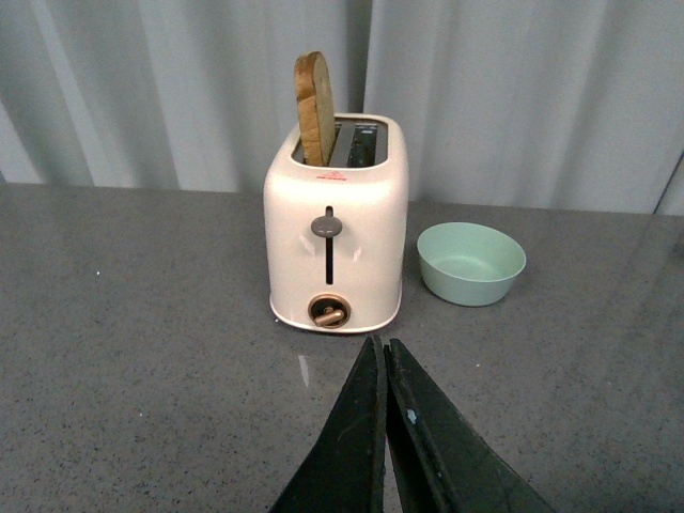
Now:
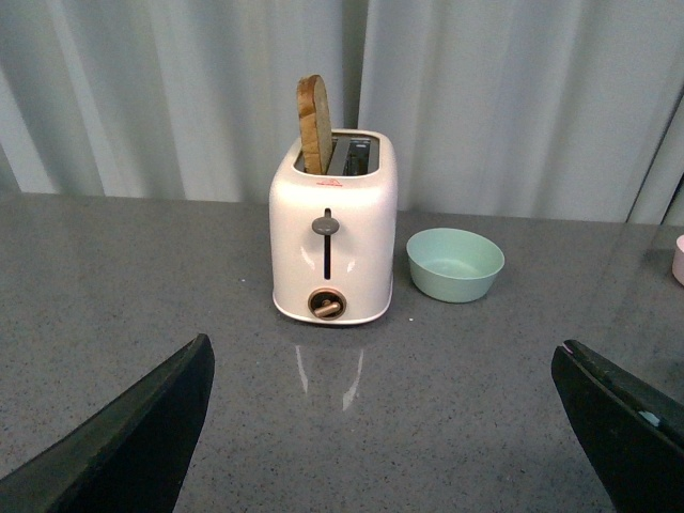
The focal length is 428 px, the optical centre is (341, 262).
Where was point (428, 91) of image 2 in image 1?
[440, 70]
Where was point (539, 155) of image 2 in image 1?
[561, 141]
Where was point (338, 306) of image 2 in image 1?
[341, 314]
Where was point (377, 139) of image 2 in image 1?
[385, 124]
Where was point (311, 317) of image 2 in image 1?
[312, 325]
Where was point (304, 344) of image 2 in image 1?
[304, 355]
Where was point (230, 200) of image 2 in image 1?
[226, 189]
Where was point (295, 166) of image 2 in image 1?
[293, 156]
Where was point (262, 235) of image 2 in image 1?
[260, 229]
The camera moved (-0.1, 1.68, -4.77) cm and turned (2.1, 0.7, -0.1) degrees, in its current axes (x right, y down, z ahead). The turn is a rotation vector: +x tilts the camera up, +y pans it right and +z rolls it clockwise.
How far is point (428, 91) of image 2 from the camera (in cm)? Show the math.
In image 1: (440, 70)
Lens distortion: small
Without the rotation = (440, 70) rotated by (-2.1, -0.7, 0.1) degrees = (433, 89)
Parallax in x = 433 - 428 = 5 px, too small to triangulate
Depth by eye ≈ 64.3 cm
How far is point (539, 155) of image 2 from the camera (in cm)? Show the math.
In image 1: (561, 141)
Lens distortion: small
Without the rotation = (561, 141) rotated by (-2.1, -0.7, 0.1) degrees = (553, 159)
Parallax in x = 553 - 539 = 14 px
Pixels from centre = 553 - 341 = 212 px
Depth = (focal length × move right - pixels from centre × move ahead) / parallax = (428 × (-0.1) - 212 × (-4.77)) / 14 = (-42.8 - (-1011.24)) / 14 = 968.44 / 14 = 69.2 cm
